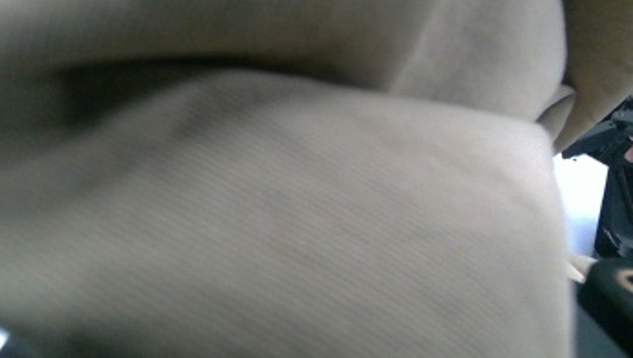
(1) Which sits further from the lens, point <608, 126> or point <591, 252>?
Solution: point <591, 252>
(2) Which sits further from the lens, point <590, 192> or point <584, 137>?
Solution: point <590, 192>
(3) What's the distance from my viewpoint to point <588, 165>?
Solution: about 47.8 cm
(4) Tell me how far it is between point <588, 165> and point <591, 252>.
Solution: about 12.6 cm
